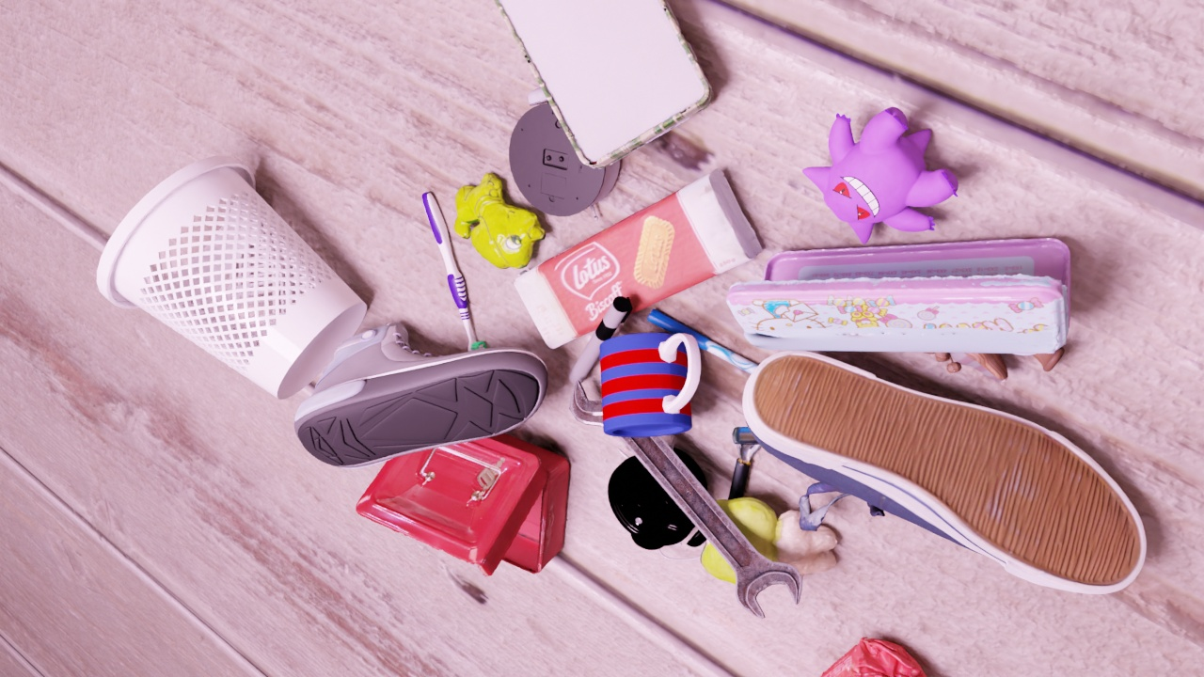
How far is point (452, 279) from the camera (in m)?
0.851
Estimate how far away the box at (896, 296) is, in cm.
58.9
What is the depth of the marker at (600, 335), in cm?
76.7
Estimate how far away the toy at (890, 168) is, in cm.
60.5
